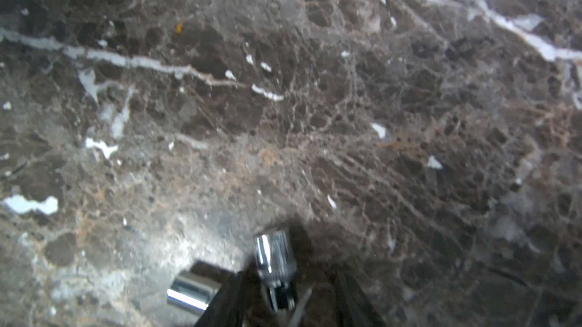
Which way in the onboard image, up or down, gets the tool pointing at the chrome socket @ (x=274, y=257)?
up
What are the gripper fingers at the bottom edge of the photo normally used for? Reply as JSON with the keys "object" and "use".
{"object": "gripper fingers", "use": "grasping and holding objects"}
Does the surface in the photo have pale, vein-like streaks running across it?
Yes, it has pale streaks like the veins in marble.
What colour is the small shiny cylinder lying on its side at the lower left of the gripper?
Silver
